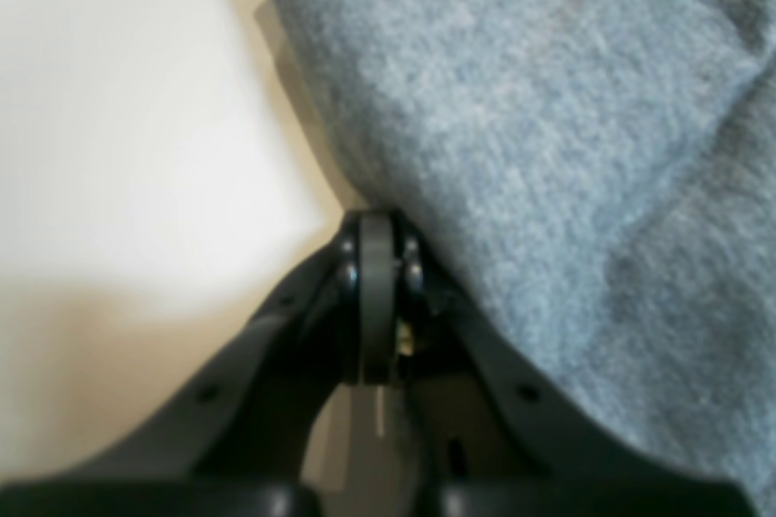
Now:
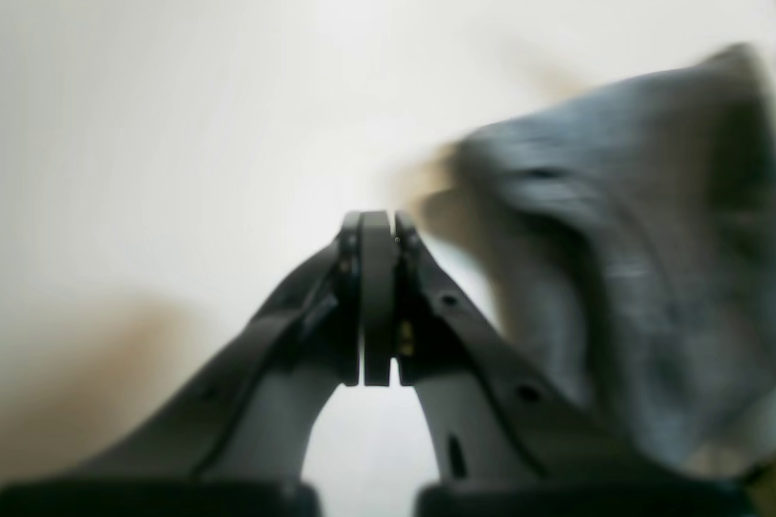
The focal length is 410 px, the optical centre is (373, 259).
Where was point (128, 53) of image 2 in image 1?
out of view
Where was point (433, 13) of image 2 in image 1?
out of view
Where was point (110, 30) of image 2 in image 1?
out of view
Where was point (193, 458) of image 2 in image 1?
on the gripper
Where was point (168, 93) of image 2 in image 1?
out of view
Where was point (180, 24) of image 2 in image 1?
out of view
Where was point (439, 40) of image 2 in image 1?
out of view
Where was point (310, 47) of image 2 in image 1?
out of view
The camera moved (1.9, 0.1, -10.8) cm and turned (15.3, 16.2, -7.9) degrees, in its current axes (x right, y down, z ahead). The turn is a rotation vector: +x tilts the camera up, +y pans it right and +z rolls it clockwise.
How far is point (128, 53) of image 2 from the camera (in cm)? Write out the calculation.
Same point in image 1: out of view, so can't triangulate
Depth: about 20.7 cm
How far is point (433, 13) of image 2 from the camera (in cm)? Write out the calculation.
Same point in image 1: out of view, so can't triangulate
Depth: about 24.6 cm
